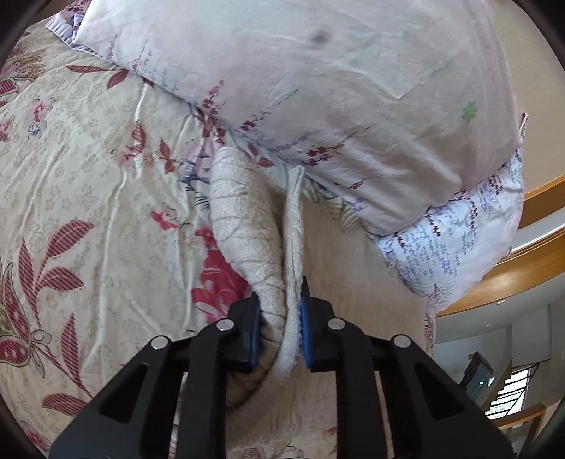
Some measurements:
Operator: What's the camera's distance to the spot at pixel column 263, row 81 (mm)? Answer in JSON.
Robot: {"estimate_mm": 119}
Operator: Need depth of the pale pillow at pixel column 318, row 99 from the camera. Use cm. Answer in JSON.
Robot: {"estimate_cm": 12.7}
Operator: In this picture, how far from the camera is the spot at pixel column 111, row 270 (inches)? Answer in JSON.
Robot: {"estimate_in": 3.7}
